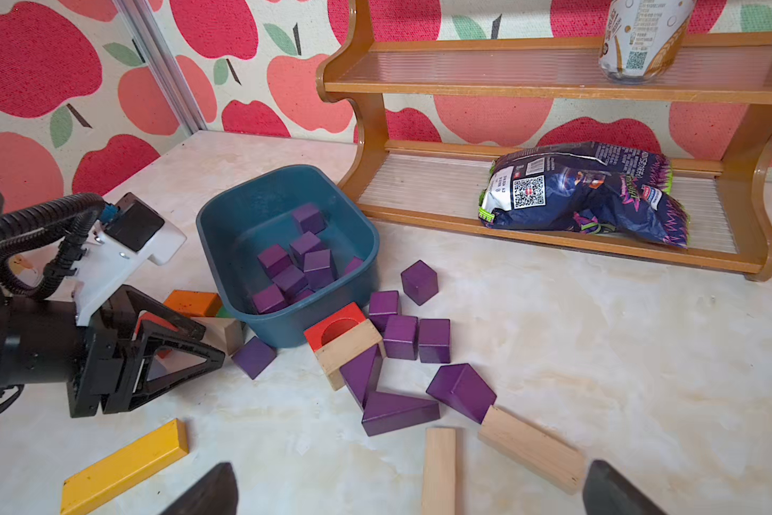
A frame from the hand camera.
Operator: If a tape measure were stretched from the purple brick near x=459, y=387 to the yellow bar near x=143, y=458, which way would it unroll in the image, left or right?
Robot: left
Operator: If the gripper swept sideways toward the yellow bar, which of its sides, left or right, would the gripper reach first, as seen from the camera?
Robot: right
